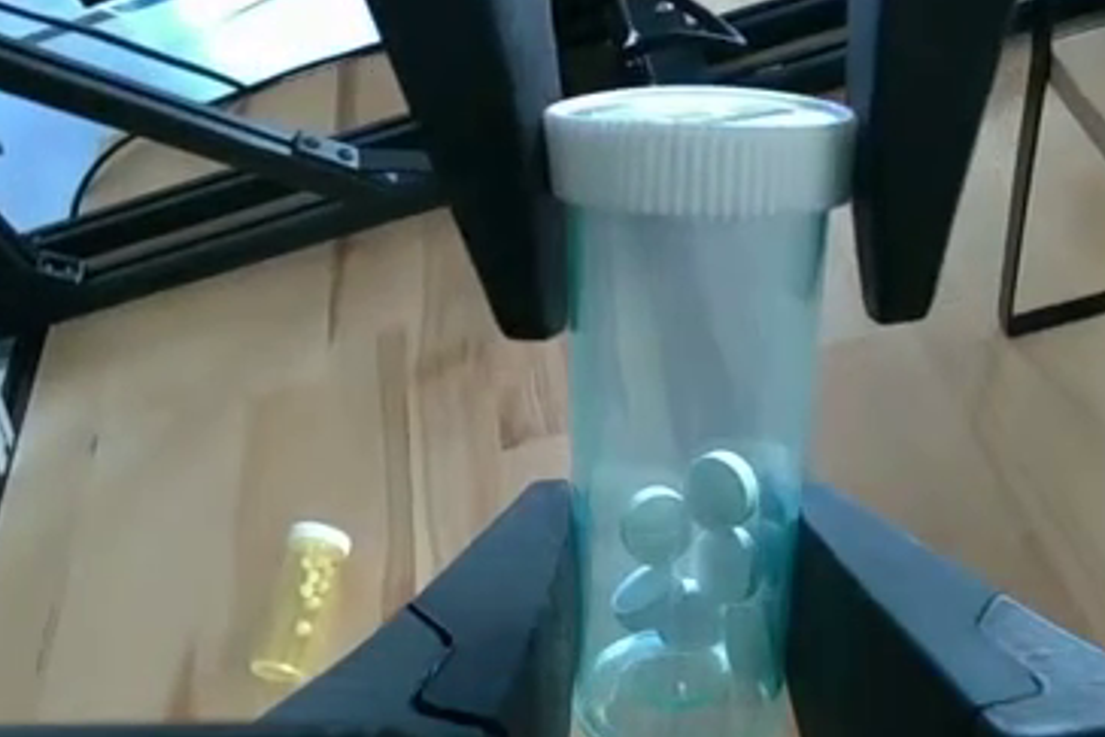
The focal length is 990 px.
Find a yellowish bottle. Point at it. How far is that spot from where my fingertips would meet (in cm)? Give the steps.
Where the fingertips would meet: pixel (682, 518), depth ≈ 10.9 cm
Yellowish bottle: pixel (295, 641), depth ≈ 41.1 cm
Ahead = object depth − fingertip depth = 41.1 − 10.9 = 30.2 cm
Right of the fingertips ≈ -13.2 cm
Down from the fingertips ≈ 10.3 cm
Distance = √(ahead² + right² + down²) = √(30.2² + (-13.2)² + 10.3²) = 34.5 cm
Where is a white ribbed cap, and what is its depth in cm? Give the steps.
Pixel: (660, 150)
Opposite edges: (550, 151), (848, 151)
Span in pixels = 848 − 550 = 298 px
Physical span ≈ 2.6 cm
Distance from the camera = focal length × physical span ÷ span in pixels = 990 × 2.6 ÷ 298 = 8.6 cm
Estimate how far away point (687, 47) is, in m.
0.545
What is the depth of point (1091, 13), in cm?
53.6
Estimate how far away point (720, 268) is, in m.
0.086
